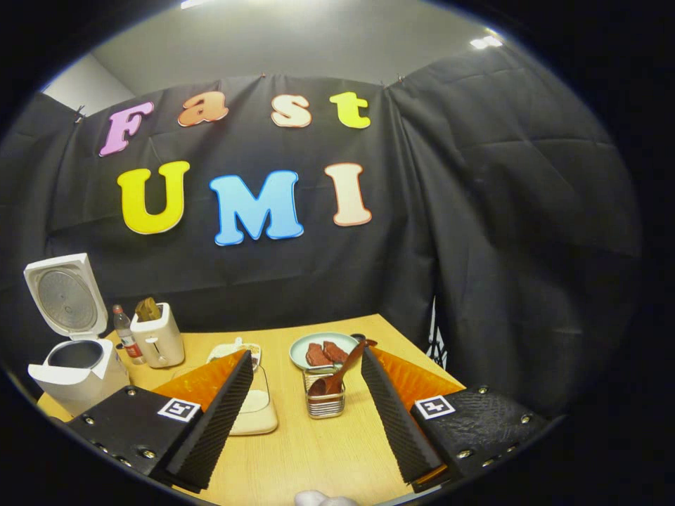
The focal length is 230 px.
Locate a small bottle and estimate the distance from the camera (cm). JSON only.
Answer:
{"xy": [125, 334], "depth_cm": 36.6}

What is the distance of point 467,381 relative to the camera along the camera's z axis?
0.70 meters

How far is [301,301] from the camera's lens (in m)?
0.88

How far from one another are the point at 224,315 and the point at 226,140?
2.629 feet

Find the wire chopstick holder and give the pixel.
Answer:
(325, 400)

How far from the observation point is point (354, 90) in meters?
0.96

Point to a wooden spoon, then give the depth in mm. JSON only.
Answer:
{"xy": [346, 365], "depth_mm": 352}

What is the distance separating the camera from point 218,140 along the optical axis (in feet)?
2.32

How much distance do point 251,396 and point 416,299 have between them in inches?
31.72

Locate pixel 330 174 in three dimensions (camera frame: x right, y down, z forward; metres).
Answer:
(-0.023, -0.369, 0.895)

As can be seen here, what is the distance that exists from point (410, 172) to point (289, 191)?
0.59m

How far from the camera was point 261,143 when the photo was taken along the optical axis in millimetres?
786

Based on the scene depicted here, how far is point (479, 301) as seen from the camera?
752mm

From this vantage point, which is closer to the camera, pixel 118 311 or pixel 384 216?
pixel 118 311

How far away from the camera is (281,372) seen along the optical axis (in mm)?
491

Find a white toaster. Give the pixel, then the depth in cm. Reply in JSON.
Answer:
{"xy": [158, 339], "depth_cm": 39.9}

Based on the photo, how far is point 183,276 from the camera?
27.40 inches

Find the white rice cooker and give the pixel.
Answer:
[76, 369]

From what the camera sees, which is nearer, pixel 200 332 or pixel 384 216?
pixel 200 332

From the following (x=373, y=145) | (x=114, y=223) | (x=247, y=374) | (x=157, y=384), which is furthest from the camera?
(x=373, y=145)

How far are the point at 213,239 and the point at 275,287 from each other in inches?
12.38

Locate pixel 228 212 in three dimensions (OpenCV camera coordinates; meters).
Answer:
(-0.396, -0.173, 0.758)
